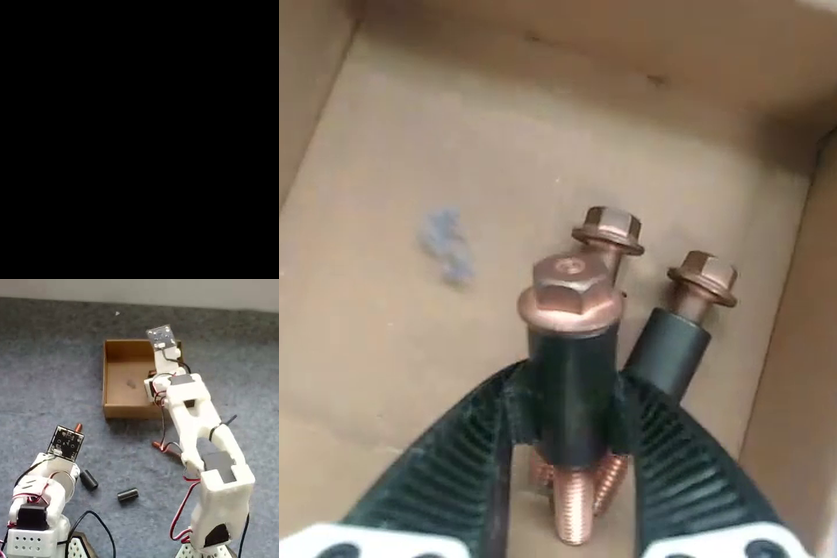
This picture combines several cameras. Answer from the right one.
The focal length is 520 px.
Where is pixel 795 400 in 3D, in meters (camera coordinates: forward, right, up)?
(0.126, 0.059, -0.030)

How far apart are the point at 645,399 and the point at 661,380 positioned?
2.9 cm

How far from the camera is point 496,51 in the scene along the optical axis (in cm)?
16.5

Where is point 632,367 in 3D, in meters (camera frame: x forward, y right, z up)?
(0.137, 0.020, -0.024)

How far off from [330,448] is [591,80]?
12.9 centimetres

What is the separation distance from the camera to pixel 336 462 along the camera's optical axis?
0.140 metres

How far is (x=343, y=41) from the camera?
0.530 feet

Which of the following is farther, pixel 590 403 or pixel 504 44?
pixel 504 44

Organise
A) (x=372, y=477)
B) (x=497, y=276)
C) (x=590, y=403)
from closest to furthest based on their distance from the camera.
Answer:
(x=590, y=403), (x=372, y=477), (x=497, y=276)

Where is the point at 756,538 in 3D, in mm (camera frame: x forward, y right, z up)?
(72, 28, -36)

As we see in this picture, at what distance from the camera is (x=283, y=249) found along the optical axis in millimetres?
159

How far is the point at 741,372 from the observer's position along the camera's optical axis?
15.0cm

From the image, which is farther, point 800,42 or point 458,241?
point 458,241

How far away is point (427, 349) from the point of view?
15.4cm

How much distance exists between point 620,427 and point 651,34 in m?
0.102

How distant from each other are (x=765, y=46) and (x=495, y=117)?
0.261ft

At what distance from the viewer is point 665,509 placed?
7.9cm

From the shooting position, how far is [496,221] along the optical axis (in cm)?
15.8

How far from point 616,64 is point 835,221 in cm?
7.9

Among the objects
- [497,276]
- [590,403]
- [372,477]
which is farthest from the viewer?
[497,276]

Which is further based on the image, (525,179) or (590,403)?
(525,179)

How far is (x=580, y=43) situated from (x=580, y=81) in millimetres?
12

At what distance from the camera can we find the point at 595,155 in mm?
160
